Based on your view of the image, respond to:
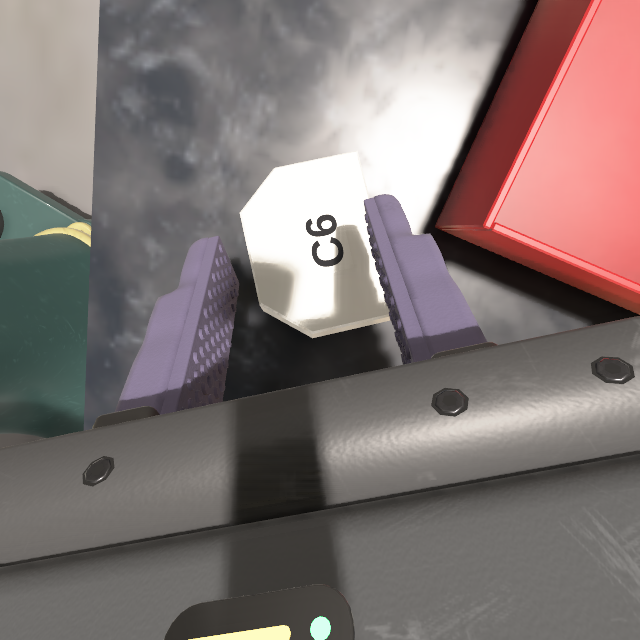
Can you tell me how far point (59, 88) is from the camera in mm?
1033

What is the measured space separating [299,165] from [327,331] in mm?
78

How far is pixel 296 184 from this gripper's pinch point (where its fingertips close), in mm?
69

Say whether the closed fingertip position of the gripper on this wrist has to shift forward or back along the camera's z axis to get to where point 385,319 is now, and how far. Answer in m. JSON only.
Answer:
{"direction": "forward", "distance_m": 0.058}

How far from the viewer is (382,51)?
22.0cm

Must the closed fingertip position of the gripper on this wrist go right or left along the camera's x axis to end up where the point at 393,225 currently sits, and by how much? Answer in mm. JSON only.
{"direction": "right", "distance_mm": 27}

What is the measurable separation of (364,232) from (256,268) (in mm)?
52

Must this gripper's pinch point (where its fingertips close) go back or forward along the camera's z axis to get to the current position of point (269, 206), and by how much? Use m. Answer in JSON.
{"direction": "forward", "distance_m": 0.057}

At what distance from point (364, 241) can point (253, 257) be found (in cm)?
5.1

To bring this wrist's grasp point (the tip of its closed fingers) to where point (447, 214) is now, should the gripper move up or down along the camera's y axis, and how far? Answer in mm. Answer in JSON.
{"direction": "up", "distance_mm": 25}

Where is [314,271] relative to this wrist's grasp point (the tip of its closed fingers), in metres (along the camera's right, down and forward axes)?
(0.005, 0.004, 0.052)

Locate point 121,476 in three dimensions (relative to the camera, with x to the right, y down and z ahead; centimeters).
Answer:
(-2.8, 2.2, 6.3)

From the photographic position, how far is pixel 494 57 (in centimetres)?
21.8

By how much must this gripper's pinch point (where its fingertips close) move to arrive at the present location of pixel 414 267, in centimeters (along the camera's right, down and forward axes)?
(2.9, 1.3, -4.4)

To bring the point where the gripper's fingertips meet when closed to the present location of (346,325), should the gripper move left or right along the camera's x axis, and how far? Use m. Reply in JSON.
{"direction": "right", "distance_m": 0.019}

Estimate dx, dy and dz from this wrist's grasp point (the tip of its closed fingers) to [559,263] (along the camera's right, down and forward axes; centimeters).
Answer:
(9.4, 0.5, 1.3)

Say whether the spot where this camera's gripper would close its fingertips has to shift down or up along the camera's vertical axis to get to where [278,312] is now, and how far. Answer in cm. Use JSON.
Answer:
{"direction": "down", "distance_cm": 2.2}

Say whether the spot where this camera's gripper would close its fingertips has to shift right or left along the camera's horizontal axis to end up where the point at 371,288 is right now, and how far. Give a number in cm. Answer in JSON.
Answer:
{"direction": "right", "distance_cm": 3.0}

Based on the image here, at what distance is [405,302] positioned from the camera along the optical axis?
0.098m

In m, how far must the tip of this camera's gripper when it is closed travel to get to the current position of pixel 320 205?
0.064
